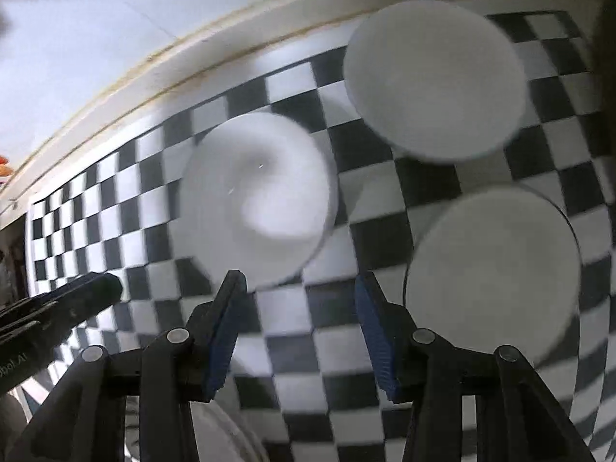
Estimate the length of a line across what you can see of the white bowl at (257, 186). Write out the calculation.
Real size ≈ 12.3 cm
Edge pixels: (238, 116), (277, 282)
Size in the image = sqrt((277 - 238)^2 + (282 - 116)^2) = 171 px
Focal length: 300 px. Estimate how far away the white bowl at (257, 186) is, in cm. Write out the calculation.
Depth = focal length * real size / size in the image = 300 * 12.3 / 171 = 21.6 cm
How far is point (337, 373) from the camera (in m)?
0.21
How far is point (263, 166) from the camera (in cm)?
23.0
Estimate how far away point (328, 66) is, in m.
0.23
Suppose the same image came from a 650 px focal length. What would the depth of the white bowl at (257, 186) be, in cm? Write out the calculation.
Depth = focal length * real size / size in the image = 650 * 12.3 / 171 = 46.8 cm
